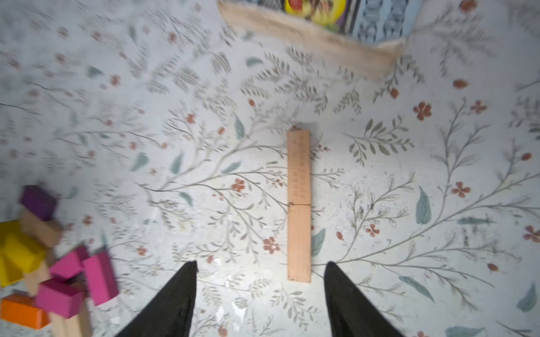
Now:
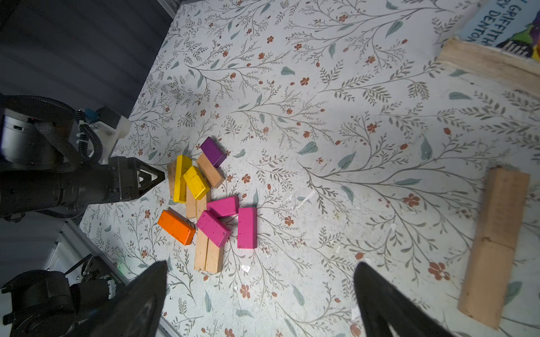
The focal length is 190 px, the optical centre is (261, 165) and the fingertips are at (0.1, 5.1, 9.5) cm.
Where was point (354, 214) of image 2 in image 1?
[197, 219]
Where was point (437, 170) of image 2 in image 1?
[252, 146]
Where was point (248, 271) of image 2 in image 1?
[119, 322]
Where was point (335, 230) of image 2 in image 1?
[184, 242]
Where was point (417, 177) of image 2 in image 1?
[238, 160]
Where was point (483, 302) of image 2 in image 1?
[298, 262]
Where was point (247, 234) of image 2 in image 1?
[100, 287]
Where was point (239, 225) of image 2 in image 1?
[88, 280]
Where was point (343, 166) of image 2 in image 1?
[175, 170]
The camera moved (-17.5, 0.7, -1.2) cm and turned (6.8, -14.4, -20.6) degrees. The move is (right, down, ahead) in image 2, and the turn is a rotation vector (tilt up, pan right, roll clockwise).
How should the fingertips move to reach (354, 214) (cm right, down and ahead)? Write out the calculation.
Same point in image 1: (197, 219)
Lens distortion: small
Without the rotation = (197, 219) rotated by (-6.8, 14.4, 20.6) degrees = (227, 222)
Shift in x = 227 - 354 = -127 px
Pixels from centre = 227 - 261 = -34 px
Depth = (focal length · move right - pixels from centre · move ahead) / shift = (190 · (-17.5) - (-34) · (-1.2)) / (-127) = (-3325 - 40.8) / (-127) = -3365.8 / (-127) = 26.5 cm
Right of the camera ≈ 13.0 cm
Down from the camera ≈ 6.5 cm
From the fingertips = (right, down, depth) - fingertips = (13.0, 6.5, 26.5) - (0.1, 5.1, 9.5) = (12.9, 1.4, 17.0) cm
Between the fingers? no
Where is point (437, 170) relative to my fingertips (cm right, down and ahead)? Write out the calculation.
Same point in image 1: (252, 146)
Lens distortion: small
Without the rotation = (252, 146) rotated by (-6.8, 14.4, 20.6) degrees = (303, 175)
Shift in x = 303 - 437 = -134 px
Pixels from centre = 303 - 261 = 42 px
Depth = (focal length · move right - pixels from centre · move ahead) / shift = (190 · (-17.5) - 42 · (-1.2)) / (-134) = (-3325 - (-50.4)) / (-134) = -3274.6 / (-134) = 24.4 cm
Right of the camera ≈ 22.8 cm
Down from the camera ≈ 0.6 cm
From the fingertips = (right, down, depth) - fingertips = (22.8, 0.6, 24.4) - (0.1, 5.1, 9.5) = (22.7, -4.5, 14.9) cm
Between the fingers? no
